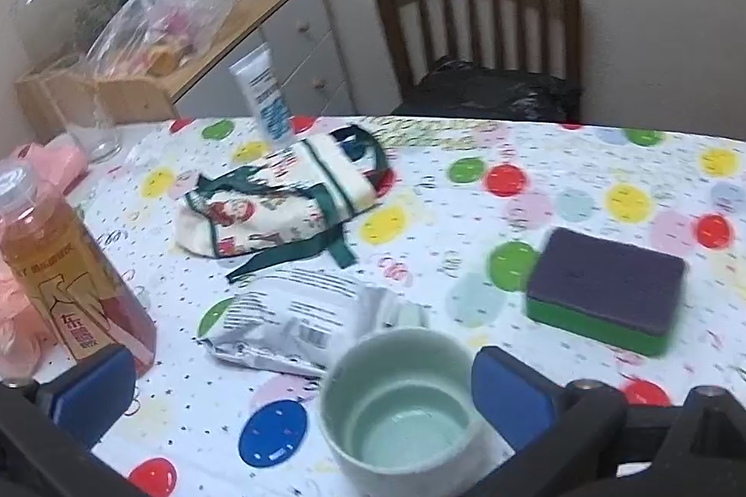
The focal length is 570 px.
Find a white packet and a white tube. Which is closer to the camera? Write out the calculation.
White packet: at (294, 321), depth ≈ 36.3 cm
White tube: at (256, 80), depth ≈ 54.6 cm
Depths: 36.3 < 54.6
Answer: white packet
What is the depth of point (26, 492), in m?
0.060
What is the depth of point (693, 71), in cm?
94.0
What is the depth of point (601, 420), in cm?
8.2
